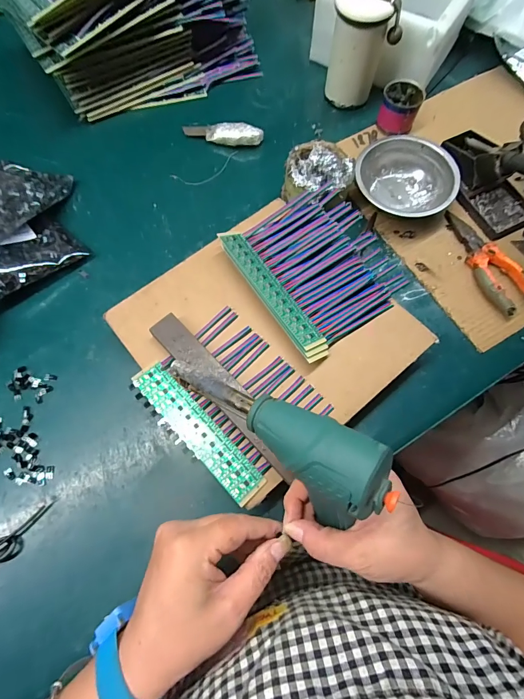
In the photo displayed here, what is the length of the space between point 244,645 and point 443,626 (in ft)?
0.47

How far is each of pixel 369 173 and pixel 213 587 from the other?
0.51 metres

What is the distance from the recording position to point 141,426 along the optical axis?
377mm

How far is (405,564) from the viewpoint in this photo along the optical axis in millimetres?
237

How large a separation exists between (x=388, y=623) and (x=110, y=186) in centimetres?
58.7

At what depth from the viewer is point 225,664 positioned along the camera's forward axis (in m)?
0.25

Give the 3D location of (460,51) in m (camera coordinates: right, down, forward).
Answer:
(0.338, -0.506, 0.591)

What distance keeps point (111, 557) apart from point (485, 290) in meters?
0.51

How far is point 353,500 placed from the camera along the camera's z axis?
0.18 meters

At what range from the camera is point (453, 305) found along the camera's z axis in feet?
1.41

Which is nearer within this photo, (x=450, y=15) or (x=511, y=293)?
(x=511, y=293)

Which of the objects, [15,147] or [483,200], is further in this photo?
[15,147]

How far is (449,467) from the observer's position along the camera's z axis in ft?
2.36

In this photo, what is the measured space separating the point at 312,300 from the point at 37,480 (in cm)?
34.3

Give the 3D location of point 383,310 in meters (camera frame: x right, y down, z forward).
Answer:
(0.134, -0.043, 0.384)

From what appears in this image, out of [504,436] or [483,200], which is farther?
[504,436]

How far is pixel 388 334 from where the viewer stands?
1.230ft

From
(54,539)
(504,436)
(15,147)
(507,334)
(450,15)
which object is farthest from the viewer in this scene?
(504,436)

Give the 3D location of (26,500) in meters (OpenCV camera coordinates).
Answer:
(-0.237, 0.152, 0.350)

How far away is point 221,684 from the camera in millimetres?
234

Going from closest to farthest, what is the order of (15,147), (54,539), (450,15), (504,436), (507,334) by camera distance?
1. (54,539)
2. (507,334)
3. (450,15)
4. (15,147)
5. (504,436)

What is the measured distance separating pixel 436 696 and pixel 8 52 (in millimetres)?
979

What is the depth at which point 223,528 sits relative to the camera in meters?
0.24
